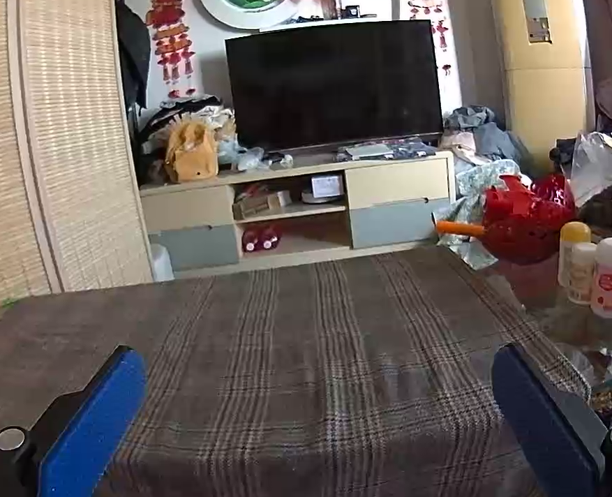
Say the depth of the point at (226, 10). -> ~2.07 meters.
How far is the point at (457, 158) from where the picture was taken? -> ~1.92 meters.
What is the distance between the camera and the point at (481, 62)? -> ~2.16 meters.
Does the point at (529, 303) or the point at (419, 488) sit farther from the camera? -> The point at (529, 303).
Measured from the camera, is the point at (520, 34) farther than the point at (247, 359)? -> Yes.
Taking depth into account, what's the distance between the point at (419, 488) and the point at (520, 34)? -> ~2.12 meters.
